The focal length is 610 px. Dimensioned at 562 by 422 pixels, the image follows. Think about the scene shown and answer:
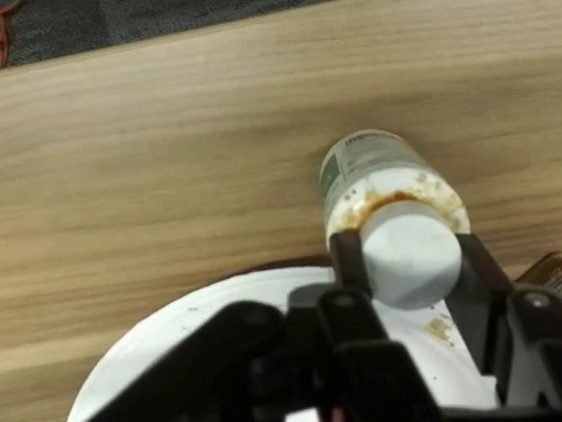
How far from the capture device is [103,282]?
0.882ft

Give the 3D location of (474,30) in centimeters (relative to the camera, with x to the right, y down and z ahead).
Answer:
(7.6, -7.1, 23.4)

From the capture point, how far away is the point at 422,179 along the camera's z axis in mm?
172

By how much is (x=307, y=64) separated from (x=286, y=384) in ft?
0.50

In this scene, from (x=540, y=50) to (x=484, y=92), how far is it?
0.086ft

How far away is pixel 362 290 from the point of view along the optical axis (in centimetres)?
13.5

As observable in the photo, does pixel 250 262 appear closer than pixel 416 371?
No

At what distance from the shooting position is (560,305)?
0.413 ft

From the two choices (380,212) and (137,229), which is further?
(137,229)

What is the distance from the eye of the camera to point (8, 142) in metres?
0.25

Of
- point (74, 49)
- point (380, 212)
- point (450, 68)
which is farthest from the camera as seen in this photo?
point (74, 49)

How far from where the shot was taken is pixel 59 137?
0.822 ft

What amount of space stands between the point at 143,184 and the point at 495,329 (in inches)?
6.47

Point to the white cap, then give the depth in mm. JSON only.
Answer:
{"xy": [413, 263], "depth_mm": 156}

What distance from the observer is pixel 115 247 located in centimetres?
26.4

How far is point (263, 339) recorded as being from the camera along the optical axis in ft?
0.38

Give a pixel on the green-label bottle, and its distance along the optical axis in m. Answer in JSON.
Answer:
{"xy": [386, 181], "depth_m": 0.172}

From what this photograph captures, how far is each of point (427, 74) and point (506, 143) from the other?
0.04 metres

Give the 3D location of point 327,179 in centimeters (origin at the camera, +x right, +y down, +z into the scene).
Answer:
(1.7, -1.1, 21.5)
